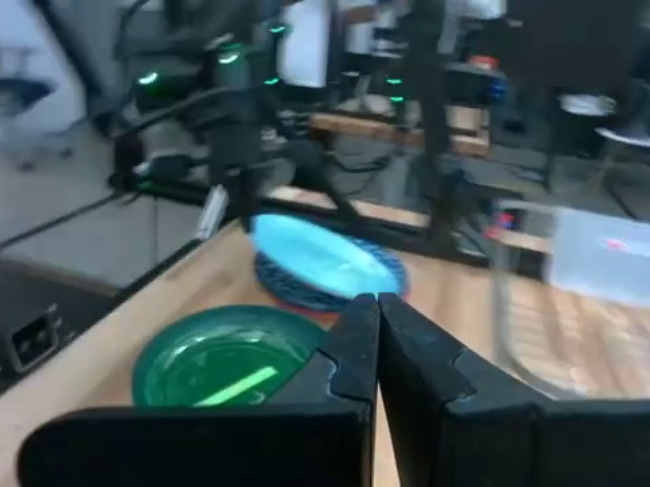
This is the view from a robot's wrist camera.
**Range to point [490, 280]? [m] Answer in a sentence.**
The camera is separated from point [490, 280] by 0.68 m.

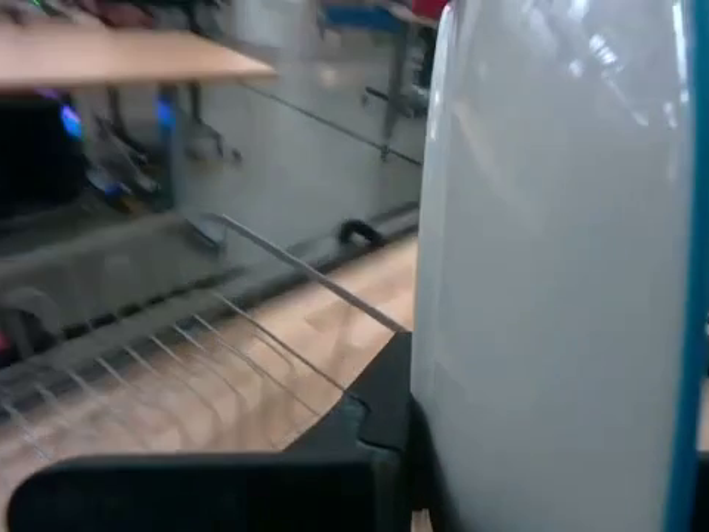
**Range to point [43, 86]? [m] Answer in a sentence.**
The camera is separated from point [43, 86] by 1.51 m.

